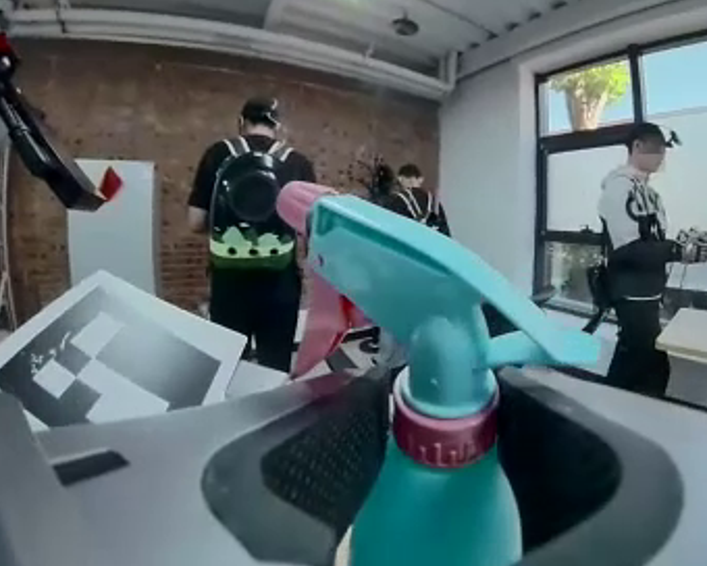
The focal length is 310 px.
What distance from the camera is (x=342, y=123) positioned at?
2.756 m

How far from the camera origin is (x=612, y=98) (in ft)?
5.212

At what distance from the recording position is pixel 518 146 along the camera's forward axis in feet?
7.377

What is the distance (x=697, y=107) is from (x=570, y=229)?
4.670 ft

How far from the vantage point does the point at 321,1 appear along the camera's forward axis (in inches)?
76.39

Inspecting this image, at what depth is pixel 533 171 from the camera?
2344mm

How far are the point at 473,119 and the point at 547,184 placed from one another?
1.024 m

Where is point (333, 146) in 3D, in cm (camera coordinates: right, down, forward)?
(-22.6, -123.9, 277.9)

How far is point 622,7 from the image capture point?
1036mm

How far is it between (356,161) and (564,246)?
211.1 cm

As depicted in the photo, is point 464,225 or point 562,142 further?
point 464,225

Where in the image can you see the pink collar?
(443, 431)

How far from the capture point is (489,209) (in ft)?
8.850

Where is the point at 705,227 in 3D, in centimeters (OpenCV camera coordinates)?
(230.8, -24.2, 123.9)

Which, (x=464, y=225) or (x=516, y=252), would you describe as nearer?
(x=516, y=252)

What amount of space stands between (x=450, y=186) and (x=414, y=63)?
144.7cm

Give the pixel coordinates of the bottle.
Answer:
[427, 533]

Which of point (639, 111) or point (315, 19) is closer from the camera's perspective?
point (639, 111)

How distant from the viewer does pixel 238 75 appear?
2347 mm
